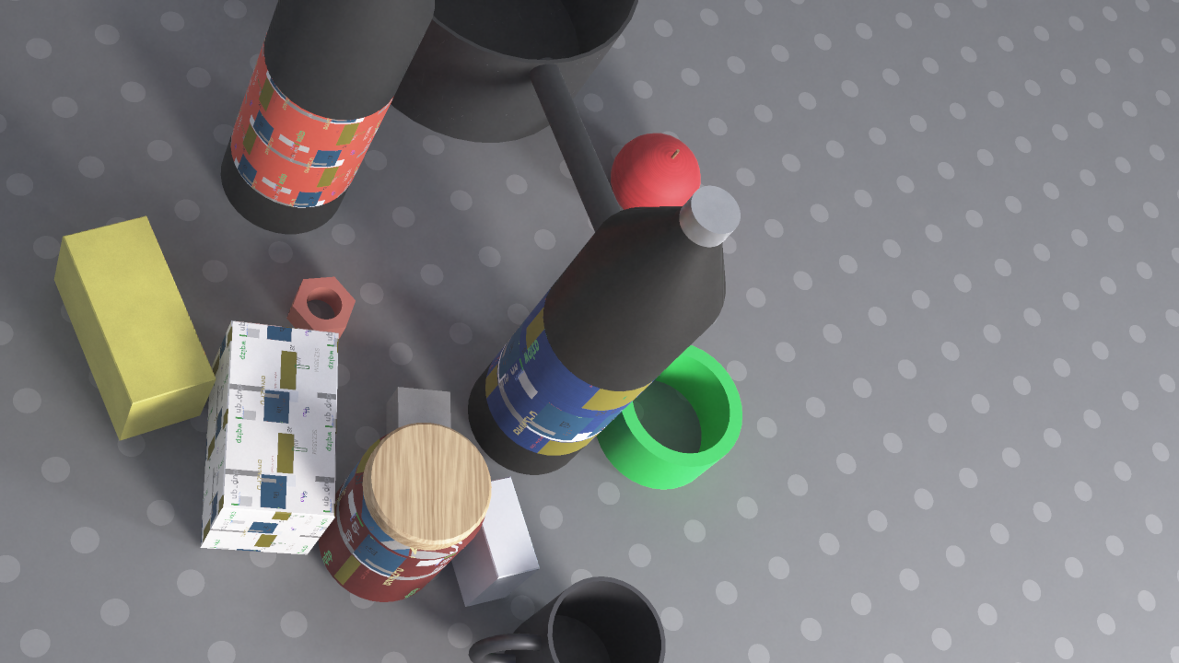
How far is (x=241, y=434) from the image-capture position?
97.0 centimetres

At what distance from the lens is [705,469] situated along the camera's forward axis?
113.4 cm

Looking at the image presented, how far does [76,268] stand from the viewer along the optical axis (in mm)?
991

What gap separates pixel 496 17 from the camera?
4.173ft

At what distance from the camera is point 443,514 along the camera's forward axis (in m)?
0.950

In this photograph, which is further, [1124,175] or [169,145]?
[1124,175]

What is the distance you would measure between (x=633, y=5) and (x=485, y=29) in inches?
5.53

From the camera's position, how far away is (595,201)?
1.071 m

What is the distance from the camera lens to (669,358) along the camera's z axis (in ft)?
3.144

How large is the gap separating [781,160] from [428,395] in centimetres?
40.6

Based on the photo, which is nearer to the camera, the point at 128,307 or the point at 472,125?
the point at 128,307

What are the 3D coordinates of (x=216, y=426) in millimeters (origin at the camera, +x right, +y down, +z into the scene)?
(-234, 60, 1005)

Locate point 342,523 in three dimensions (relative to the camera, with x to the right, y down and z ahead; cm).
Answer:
(-15.2, 11.8, 98.4)

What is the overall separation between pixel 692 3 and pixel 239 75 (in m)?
0.405

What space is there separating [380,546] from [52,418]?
0.234 m

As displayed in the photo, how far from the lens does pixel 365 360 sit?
1109 mm

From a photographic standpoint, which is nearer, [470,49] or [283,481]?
[283,481]
